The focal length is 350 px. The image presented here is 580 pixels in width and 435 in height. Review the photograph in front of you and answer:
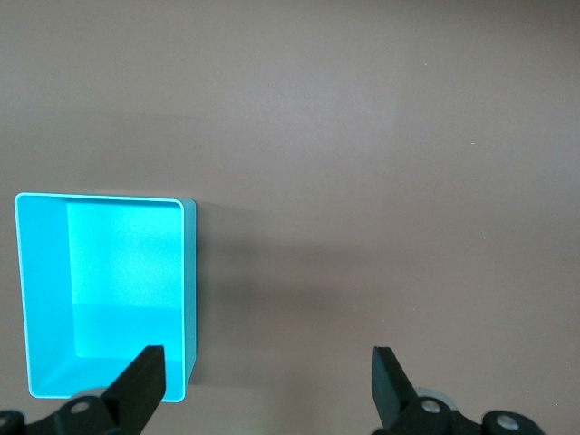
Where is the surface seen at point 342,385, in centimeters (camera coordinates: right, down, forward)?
(9.2, 30.7, 65.4)

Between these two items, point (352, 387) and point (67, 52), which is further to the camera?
point (352, 387)

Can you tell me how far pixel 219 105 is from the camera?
57.1 cm

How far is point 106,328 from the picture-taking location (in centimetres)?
63.1

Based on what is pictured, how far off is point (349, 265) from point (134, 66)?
0.484 meters

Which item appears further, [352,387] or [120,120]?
[352,387]

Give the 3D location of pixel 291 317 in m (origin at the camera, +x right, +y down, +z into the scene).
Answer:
(-0.003, 0.173, 0.631)

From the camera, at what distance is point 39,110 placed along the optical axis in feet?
1.871

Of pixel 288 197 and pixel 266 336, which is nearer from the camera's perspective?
pixel 288 197

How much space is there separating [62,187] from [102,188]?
68 millimetres

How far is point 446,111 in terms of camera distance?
575mm

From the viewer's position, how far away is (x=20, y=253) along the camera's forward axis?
1.646 ft

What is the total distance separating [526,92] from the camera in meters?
0.571

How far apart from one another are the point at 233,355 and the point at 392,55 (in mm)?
585

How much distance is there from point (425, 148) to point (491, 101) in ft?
0.428

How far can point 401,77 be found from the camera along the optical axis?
22.29 inches

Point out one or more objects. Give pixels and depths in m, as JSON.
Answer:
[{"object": "turquoise bin", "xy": [45, 290], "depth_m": 0.555}]

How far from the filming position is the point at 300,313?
63.0 cm
